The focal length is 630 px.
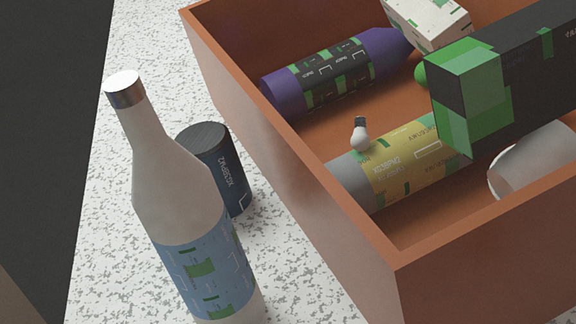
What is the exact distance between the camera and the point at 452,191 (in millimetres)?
736

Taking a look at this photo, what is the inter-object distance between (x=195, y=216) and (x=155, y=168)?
0.056m

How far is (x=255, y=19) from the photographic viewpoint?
959mm

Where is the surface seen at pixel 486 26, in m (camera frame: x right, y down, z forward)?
(0.195, -0.133, 0.619)

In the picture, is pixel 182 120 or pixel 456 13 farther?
pixel 182 120

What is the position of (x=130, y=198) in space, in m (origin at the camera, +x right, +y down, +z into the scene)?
(-0.221, 0.052, 0.880)

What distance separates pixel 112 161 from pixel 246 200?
27.7 centimetres

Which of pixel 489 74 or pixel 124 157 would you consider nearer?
pixel 489 74

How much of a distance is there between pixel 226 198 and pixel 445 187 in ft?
0.863

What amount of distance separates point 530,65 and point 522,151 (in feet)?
0.288

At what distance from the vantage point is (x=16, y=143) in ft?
8.913

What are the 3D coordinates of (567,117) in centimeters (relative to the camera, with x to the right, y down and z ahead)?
(34.9, -5.6, 78.8)

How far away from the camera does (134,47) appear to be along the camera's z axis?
1.263 metres

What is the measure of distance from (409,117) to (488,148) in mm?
261

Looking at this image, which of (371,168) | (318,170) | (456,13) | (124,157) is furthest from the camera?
(124,157)

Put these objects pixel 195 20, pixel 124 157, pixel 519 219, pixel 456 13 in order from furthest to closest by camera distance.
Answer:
1. pixel 124 157
2. pixel 195 20
3. pixel 456 13
4. pixel 519 219

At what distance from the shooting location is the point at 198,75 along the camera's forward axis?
1.107m

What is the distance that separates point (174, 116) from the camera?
102.1 cm

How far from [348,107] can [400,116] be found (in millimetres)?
85

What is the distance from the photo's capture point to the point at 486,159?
2.509ft

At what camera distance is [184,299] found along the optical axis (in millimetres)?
627

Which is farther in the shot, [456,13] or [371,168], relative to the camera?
[456,13]

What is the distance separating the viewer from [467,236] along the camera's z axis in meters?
0.468
